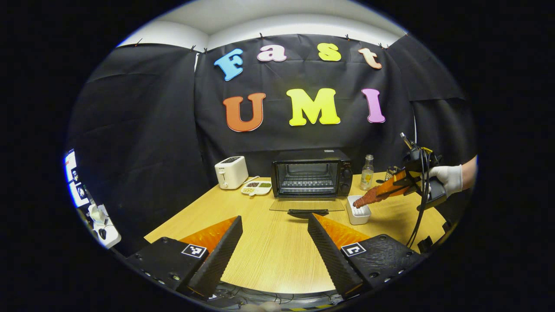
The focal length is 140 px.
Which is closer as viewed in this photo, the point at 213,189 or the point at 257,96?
the point at 213,189

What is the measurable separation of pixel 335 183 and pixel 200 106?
980mm

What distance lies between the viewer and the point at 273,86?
79.3 centimetres

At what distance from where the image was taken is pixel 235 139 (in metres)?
0.890

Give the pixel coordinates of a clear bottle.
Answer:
[367, 173]

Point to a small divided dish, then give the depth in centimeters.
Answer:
(257, 187), 68.4 centimeters

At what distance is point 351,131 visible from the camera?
0.768m

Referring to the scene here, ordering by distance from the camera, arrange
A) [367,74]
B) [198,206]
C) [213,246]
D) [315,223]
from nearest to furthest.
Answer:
[213,246] < [315,223] < [198,206] < [367,74]

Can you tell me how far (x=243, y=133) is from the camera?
0.878m

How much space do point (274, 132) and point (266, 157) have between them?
7.28 inches

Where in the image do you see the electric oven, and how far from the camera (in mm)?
(310, 173), 707 mm

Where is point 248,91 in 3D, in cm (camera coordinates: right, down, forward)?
(-19.0, -52.8, 82.1)

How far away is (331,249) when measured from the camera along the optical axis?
0.238ft

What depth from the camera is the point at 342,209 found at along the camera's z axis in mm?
433

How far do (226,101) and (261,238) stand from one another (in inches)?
36.64

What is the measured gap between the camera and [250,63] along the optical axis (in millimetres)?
766

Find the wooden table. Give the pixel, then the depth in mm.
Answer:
(277, 251), 286 mm

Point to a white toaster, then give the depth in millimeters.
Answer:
(231, 172), 667 millimeters

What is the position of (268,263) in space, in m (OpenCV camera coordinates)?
(-0.018, 0.284, 0.243)

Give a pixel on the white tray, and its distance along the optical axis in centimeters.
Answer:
(359, 211), 36.8 centimeters

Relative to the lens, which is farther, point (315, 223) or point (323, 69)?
point (323, 69)

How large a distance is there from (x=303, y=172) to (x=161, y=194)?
879 mm

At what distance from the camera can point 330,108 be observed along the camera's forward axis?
2.529 ft
